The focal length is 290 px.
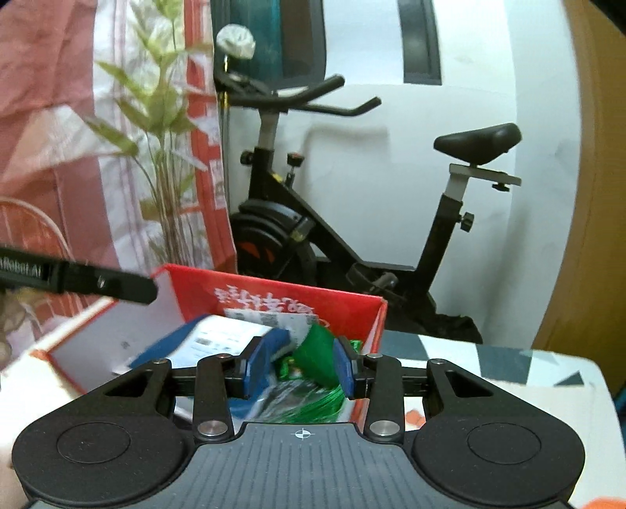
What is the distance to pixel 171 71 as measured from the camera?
0.56 meters

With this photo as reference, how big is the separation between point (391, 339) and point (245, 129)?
3.375ft

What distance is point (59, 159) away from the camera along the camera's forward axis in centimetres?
38.8

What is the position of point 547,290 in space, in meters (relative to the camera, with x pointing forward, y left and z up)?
(0.444, -0.518, -0.034)

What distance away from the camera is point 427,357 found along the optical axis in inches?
14.99

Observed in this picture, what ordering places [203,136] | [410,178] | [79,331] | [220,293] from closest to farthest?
[79,331] → [220,293] → [203,136] → [410,178]

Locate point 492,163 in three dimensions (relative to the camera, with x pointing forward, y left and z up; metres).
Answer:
(0.774, -0.651, 0.374)

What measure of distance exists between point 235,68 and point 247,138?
1.316 ft

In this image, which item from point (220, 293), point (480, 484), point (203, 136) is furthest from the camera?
point (203, 136)

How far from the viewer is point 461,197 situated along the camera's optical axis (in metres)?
0.65

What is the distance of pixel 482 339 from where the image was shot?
971 millimetres

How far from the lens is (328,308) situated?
31.5cm

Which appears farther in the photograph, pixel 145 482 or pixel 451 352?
pixel 451 352

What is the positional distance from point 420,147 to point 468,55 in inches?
16.08

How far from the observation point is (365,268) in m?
0.78

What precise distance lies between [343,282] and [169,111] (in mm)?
716

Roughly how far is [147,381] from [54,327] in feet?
1.95

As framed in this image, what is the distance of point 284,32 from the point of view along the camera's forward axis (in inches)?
40.54

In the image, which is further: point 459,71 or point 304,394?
point 459,71

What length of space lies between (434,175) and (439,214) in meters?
0.29

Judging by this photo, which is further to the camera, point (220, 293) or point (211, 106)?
point (211, 106)

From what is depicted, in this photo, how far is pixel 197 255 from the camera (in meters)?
0.80

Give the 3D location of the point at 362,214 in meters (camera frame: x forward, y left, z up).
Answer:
(1.079, -0.243, 0.226)
